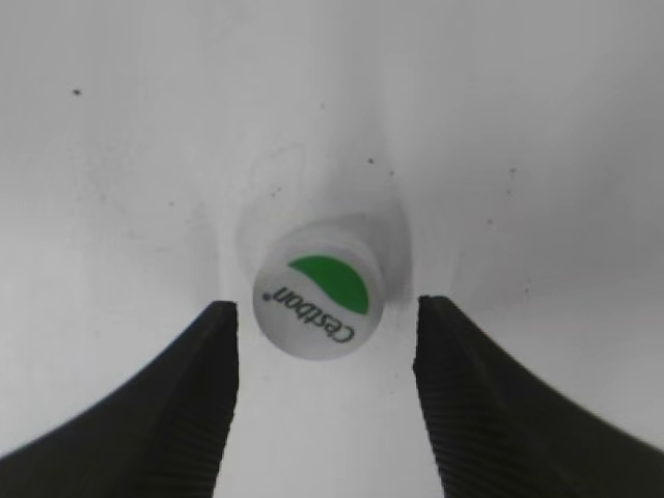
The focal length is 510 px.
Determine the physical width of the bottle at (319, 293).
~2.9 centimeters
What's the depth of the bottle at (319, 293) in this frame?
~11.3 centimeters
